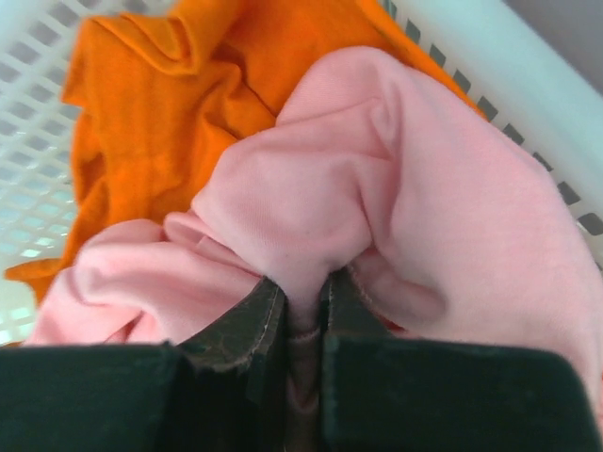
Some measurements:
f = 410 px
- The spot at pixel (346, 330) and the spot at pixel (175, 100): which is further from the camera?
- the spot at pixel (175, 100)
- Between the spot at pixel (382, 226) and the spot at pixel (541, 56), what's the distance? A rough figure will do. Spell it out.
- six centimetres
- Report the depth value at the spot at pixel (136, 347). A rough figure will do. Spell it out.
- four centimetres
